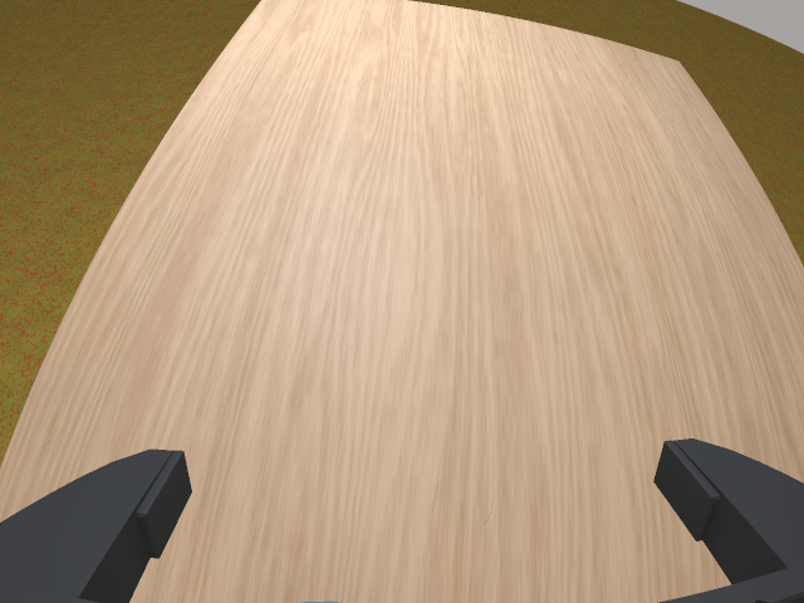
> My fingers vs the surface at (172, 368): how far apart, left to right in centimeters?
left: 11.0
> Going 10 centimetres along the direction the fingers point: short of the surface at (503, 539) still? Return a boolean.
false
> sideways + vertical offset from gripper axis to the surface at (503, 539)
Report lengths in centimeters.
right: 4.3, down: 9.5
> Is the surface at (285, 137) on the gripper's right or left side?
left
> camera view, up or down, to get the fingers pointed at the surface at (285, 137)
up
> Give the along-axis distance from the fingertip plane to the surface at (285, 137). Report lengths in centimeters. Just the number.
29.1
